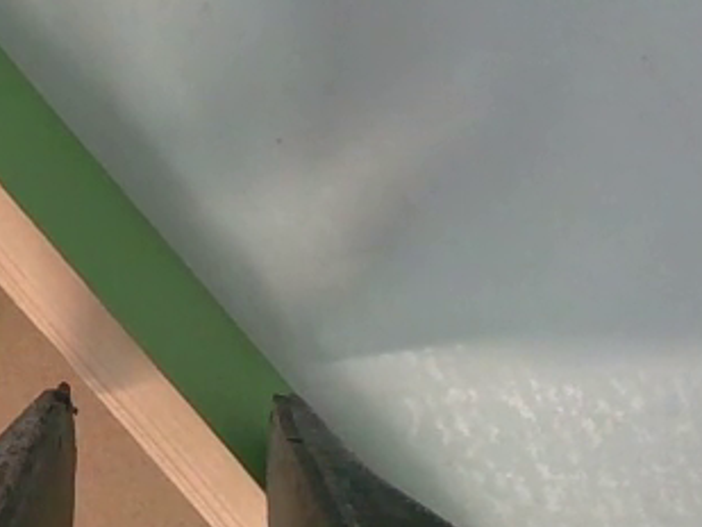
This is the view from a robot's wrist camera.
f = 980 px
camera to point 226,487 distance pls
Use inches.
6.2 inches

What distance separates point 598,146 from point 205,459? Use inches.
3.0 inches

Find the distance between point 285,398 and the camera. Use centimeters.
14.0 centimeters

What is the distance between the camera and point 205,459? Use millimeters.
156 millimeters

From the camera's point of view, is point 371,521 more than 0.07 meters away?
yes

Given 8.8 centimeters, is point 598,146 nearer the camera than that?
no

